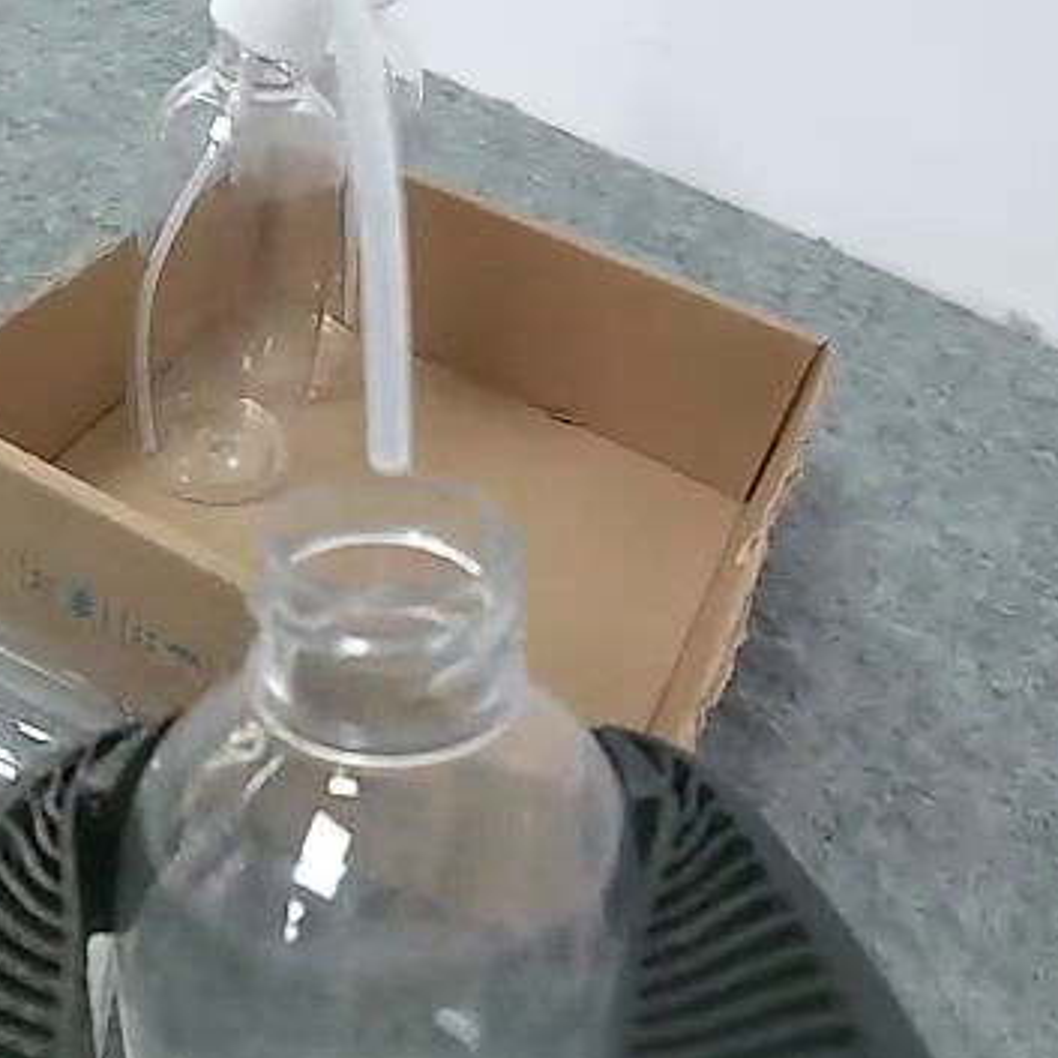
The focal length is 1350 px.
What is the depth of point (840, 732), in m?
0.317
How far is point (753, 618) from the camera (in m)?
0.340
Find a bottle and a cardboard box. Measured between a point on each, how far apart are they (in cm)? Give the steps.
Bottle: pixel (373, 852), depth ≈ 10.3 cm
Cardboard box: pixel (633, 409), depth ≈ 37.5 cm
Offset across the image ≈ 8.0 cm
Depth offset = 37.5 - 10.3 = 27.2 cm
Distance = √(offset across the image² + depth offset²) = √(8.0² + 27.2²) = 28.4 cm
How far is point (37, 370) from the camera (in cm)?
31.7
